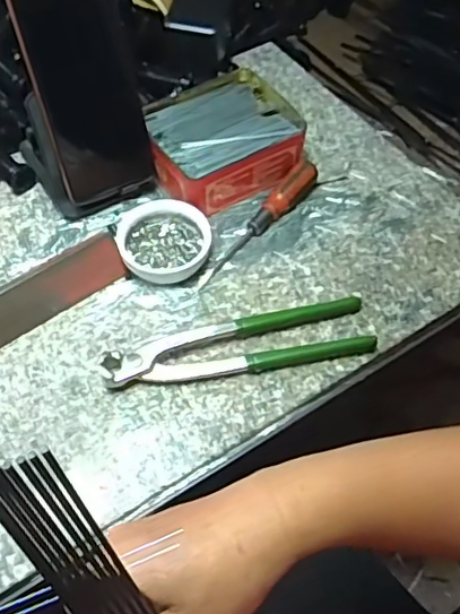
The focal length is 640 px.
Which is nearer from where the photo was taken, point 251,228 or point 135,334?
point 135,334

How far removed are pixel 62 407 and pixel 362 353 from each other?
0.735ft

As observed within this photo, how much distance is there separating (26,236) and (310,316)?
0.814ft

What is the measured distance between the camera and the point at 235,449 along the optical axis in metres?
0.436

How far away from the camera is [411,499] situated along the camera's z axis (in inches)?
12.58

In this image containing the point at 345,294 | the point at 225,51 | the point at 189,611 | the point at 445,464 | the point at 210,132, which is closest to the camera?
the point at 189,611

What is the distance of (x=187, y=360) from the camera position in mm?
476

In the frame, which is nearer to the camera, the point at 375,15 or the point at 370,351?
the point at 370,351

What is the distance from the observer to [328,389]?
467 millimetres

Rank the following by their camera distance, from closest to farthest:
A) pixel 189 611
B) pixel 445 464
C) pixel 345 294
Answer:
1. pixel 189 611
2. pixel 445 464
3. pixel 345 294

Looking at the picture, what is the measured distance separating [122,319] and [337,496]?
0.790 ft

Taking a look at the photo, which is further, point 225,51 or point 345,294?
point 225,51

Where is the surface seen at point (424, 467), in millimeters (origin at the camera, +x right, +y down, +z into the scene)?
(99, 82, 328)

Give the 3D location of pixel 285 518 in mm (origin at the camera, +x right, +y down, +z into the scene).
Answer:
(26, 101, 301)

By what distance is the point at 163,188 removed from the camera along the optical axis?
572 mm

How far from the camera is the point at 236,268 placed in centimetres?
52.5

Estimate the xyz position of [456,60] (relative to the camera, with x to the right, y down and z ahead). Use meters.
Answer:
(0.229, -0.249, 0.675)

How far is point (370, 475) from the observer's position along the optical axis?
1.058ft

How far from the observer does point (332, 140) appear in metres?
0.619

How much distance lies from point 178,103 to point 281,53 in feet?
0.574

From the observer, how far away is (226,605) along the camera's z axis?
28.0 cm

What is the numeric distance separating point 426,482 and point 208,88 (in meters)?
0.414

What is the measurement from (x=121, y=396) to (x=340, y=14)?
1.888 ft
